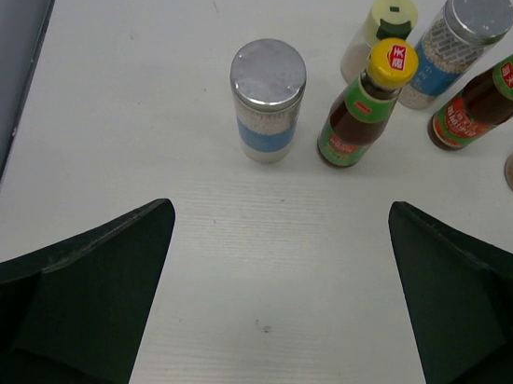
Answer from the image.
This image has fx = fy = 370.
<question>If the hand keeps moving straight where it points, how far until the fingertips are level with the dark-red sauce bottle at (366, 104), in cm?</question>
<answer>12.4</answer>
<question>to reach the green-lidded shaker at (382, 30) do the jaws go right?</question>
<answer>Yes</answer>
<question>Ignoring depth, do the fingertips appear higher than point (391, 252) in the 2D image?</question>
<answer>Yes</answer>
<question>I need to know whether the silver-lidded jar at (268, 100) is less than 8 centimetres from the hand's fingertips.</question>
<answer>No</answer>
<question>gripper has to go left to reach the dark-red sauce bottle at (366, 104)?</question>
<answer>No</answer>
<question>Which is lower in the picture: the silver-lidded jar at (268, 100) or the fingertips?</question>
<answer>The fingertips</answer>
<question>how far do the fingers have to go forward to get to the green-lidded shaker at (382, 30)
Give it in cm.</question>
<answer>23.5</answer>
